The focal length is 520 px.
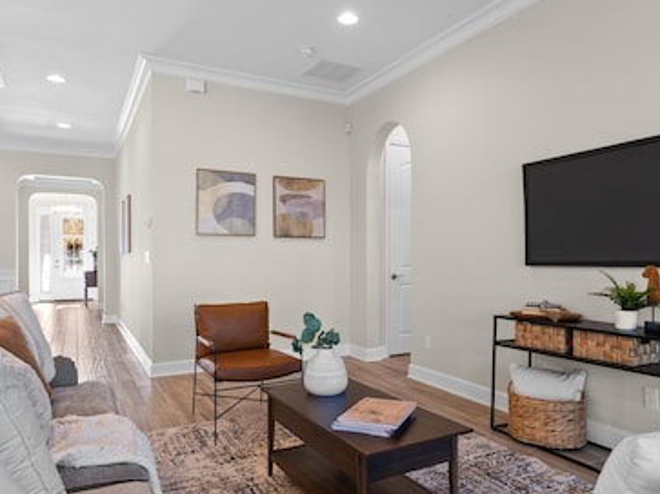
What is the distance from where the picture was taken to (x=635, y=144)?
289 centimetres

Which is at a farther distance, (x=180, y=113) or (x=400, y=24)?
(x=180, y=113)

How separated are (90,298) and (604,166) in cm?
1361

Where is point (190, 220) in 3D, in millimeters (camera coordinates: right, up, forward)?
(-1357, 252, 5188)

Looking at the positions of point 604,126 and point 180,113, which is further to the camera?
point 180,113

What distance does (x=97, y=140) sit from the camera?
27.8ft

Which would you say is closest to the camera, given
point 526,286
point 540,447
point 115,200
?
point 540,447

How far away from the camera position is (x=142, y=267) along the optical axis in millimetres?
5851

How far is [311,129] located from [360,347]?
8.12 ft

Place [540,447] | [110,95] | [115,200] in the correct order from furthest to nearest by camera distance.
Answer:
[115,200] > [110,95] > [540,447]

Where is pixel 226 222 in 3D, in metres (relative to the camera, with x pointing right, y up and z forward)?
(-1.04, 0.24, 5.34)

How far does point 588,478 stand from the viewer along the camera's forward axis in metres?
2.64

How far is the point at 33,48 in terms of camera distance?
4866mm

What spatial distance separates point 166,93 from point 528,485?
4504mm

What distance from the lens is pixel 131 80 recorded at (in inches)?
223

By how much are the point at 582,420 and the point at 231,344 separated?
2.51 m

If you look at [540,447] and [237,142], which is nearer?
[540,447]

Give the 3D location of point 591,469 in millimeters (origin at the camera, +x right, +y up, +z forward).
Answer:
(1436, -1221, 2737)

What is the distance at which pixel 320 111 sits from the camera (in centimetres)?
587

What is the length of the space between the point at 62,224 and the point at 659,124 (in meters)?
14.2

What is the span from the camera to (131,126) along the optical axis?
6712 mm

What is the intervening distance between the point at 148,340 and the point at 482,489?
153 inches

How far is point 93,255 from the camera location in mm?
13574
